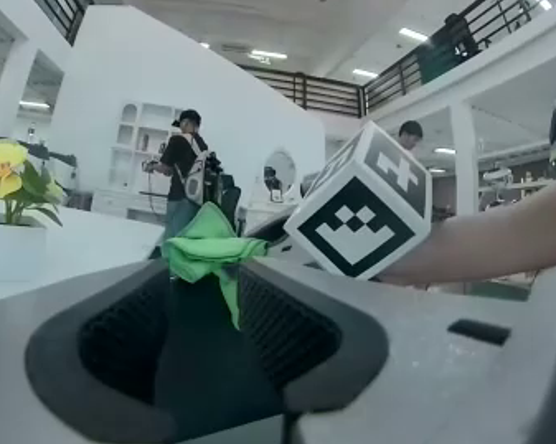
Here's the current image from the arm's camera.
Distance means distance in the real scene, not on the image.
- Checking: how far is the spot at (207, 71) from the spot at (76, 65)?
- approximately 188.8 cm
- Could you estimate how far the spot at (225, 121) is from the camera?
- approximately 290.0 cm
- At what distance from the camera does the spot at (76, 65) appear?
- approximately 210.8 cm
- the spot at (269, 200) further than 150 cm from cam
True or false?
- true
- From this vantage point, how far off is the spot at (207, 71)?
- approximately 274.4 cm
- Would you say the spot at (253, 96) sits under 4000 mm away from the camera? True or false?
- true
